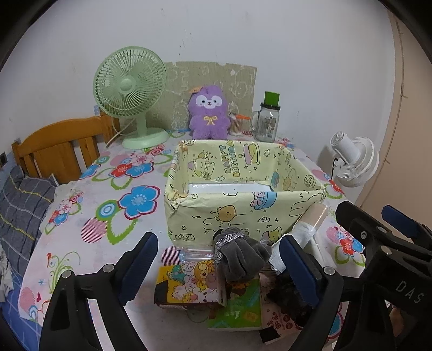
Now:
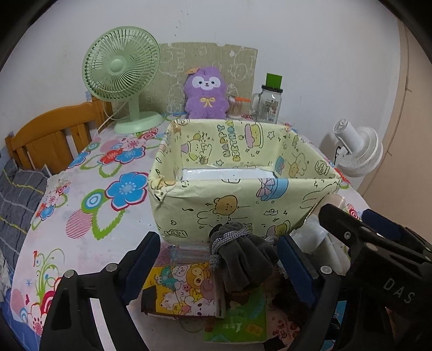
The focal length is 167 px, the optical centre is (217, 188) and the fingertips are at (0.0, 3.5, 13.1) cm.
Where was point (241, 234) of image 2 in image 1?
[238, 236]
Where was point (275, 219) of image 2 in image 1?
[268, 226]
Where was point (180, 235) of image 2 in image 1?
[189, 239]
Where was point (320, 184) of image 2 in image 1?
[305, 195]
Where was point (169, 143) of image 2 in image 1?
[178, 162]
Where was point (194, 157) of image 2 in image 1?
[199, 173]
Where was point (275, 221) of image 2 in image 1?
[268, 227]
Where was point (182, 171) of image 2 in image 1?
[188, 186]
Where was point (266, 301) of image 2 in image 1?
[261, 294]
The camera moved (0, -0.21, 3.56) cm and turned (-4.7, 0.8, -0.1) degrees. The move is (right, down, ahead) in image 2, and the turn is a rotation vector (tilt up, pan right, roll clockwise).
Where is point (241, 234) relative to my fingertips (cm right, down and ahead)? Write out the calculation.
In image 1: (238, 236)
Lens distortion: small
Without the rotation = (238, 236) rotated by (4.7, -0.8, 0.1) degrees = (235, 221)
Disparity in y = 221 - 234 = -13 px
Pixels from centre = 221 - 188 = 33 px
Depth = (focal length * move down - pixels from centre * move ahead) / disparity = (167 * (-0.21) - 33 * 3.56) / (-13) = (-35.07 - 117.48) / (-13) = -152.55 / (-13) = 11.7 cm
Right of the camera = (x - centre x) * depth / focal length = (241 - 217) * 11.7 / 167 = 1.7 cm
Down from the camera = (y - centre y) * depth / focal length = (234 - 188) * 11.7 / 167 = 3.2 cm
Offset = (right, down, depth) - fingertips = (1.7, 3.2, 11.7) - (0.0, 3.5, 13.1) = (1.7, -0.3, -1.4) cm
Would the fingertips close on that exact spot? yes
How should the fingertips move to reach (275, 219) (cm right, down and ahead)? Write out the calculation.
In image 1: (268, 226)
Lens distortion: small
Without the rotation = (268, 226) rotated by (4.7, -0.8, 0.1) degrees = (265, 212)
Disparity in x = 265 - 275 = -10 px
Pixels from centre = 265 - 217 = 48 px
Depth = (focal length * move right - pixels from centre * move ahead) / disparity = (167 * 0 - 48 * 3.56) / (-10) = (0 - 170.88) / (-10) = -170.88 / (-10) = 17.1 cm
Right of the camera ~ 6.3 cm
Down from the camera ~ 3.4 cm
Offset = (right, down, depth) - fingertips = (6.3, 3.4, 17.1) - (0.0, 3.5, 13.1) = (6.3, -0.1, 4.0) cm
Would the fingertips close on that exact spot? no
